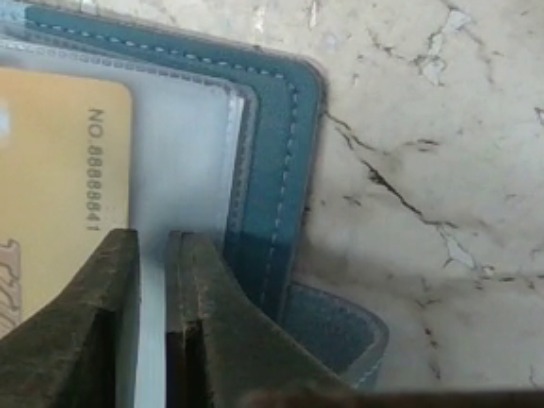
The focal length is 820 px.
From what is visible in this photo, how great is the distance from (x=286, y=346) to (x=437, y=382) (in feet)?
0.210

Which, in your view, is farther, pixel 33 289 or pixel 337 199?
pixel 33 289

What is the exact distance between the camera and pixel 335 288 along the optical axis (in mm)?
149

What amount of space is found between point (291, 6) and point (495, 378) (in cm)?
7.1

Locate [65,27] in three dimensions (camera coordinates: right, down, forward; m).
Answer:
(-0.039, -0.033, 0.149)

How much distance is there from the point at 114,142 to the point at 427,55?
2.28 inches

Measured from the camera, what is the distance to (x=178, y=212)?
0.492ft

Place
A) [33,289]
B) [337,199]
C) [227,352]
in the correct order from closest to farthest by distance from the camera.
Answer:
[227,352], [337,199], [33,289]

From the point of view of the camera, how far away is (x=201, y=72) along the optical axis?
0.465 feet

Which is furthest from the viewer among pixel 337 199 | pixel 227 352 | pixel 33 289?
pixel 33 289

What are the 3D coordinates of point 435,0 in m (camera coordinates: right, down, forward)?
(0.025, -0.031, 0.125)

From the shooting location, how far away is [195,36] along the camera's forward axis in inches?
5.60

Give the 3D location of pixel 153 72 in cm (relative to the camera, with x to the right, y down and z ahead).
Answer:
(-2.1, -2.3, 14.3)

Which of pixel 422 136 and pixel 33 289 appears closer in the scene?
pixel 422 136

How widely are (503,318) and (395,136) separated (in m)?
0.035

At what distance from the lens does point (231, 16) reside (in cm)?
13.8

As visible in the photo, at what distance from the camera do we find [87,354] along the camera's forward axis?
9.0 centimetres

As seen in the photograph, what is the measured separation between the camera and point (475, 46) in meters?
0.125

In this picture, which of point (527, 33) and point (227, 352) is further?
point (527, 33)

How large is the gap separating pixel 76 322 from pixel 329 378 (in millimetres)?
32

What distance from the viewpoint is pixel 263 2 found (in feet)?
0.444

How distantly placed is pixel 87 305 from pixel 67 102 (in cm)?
5.7

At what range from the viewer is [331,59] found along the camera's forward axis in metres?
0.135
